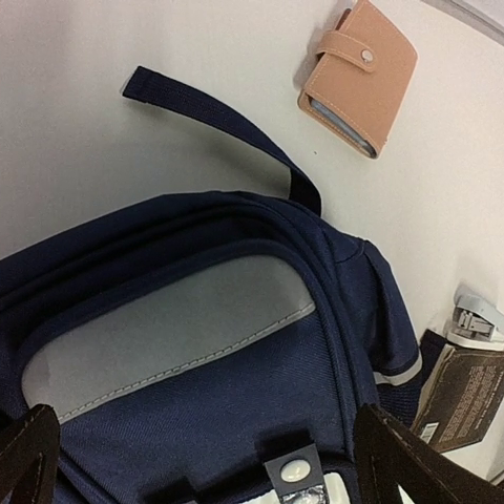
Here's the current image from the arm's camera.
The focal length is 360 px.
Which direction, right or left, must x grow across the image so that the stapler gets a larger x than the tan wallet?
right

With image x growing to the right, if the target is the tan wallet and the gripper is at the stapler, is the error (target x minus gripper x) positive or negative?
negative

